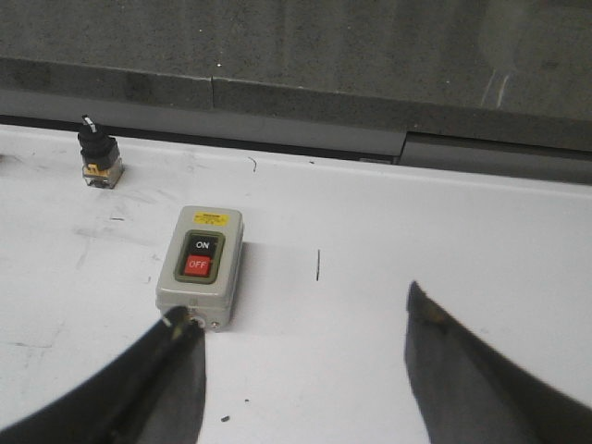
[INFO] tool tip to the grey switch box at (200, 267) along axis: 8.8 in
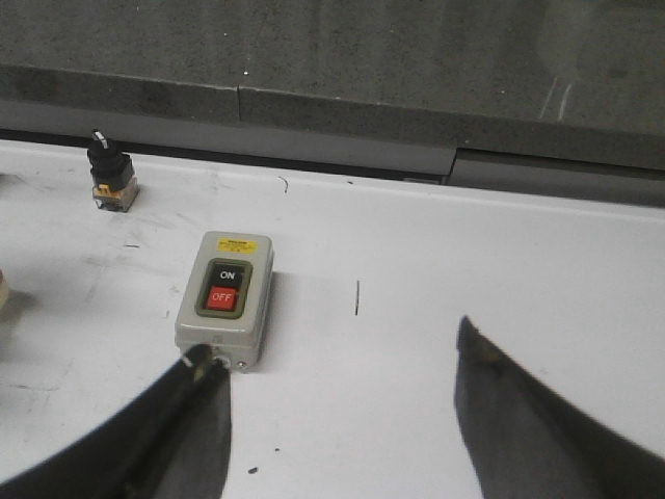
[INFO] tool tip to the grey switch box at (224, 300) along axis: 8.8 in
